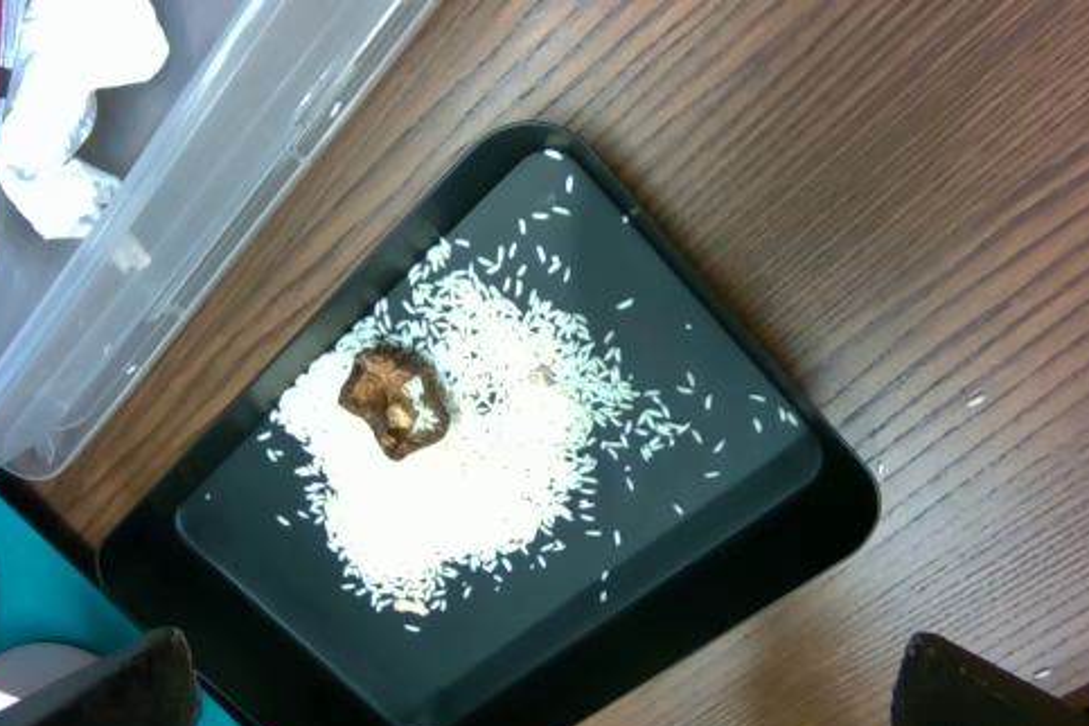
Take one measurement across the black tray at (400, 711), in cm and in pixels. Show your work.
Real span ≈ 19.5 cm
Edge pixels: (307, 330), (650, 673)
Apparent span = √((650 − 307)² + (673 − 330)²) = 485 px
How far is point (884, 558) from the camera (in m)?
0.298
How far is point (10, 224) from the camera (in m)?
0.286
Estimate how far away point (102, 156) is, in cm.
27.1
